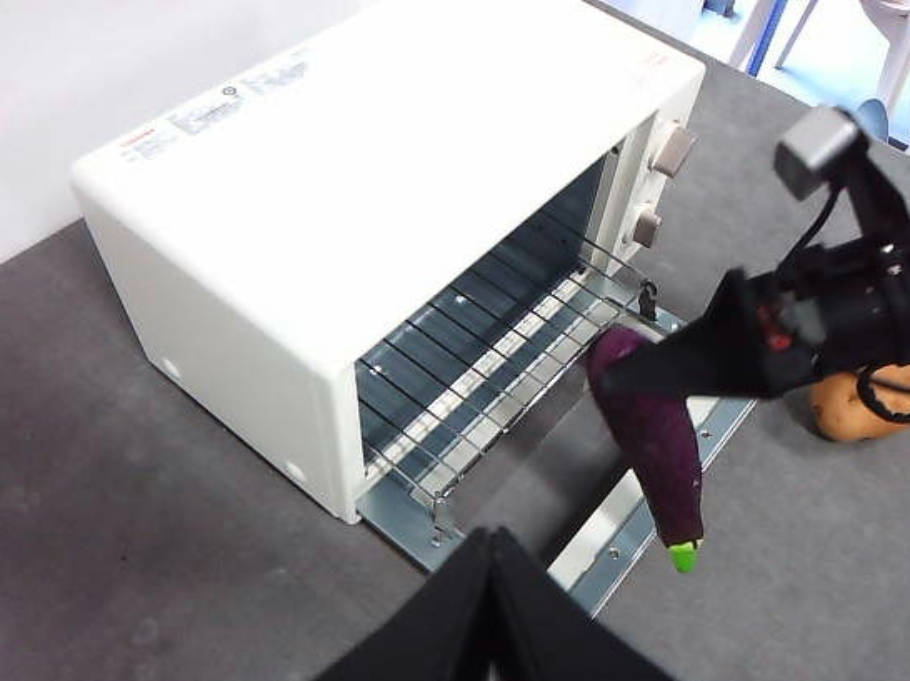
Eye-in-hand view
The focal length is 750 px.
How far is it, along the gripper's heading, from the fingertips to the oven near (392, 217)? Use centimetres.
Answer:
The oven near (392, 217): 31.0 cm.
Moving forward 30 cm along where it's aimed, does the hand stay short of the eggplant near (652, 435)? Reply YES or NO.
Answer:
NO
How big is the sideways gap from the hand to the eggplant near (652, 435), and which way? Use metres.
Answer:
Close to 0.084 m to the right.
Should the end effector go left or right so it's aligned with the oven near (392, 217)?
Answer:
Left for the oven near (392, 217).
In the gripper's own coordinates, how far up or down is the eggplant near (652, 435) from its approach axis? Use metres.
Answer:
It's 0.084 m down.
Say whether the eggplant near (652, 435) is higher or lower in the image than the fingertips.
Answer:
The eggplant near (652, 435) is higher in the image.
